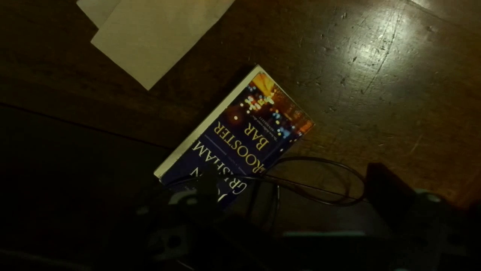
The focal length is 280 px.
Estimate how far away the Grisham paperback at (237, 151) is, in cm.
35.1
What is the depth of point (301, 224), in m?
0.42
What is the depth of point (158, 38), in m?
0.33
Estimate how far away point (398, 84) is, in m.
0.37
